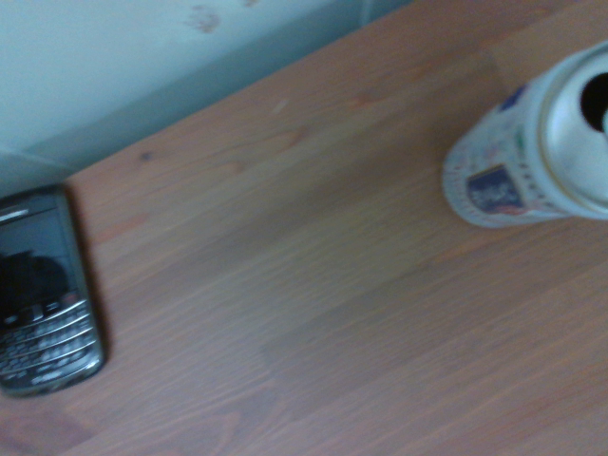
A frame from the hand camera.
> Where in the image can you see a phone? It may not be in the frame, in which case answer "n/a".
(43,290)
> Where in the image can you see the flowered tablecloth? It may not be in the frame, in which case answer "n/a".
n/a
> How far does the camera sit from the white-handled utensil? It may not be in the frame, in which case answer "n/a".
n/a
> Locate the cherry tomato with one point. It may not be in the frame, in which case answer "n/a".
n/a
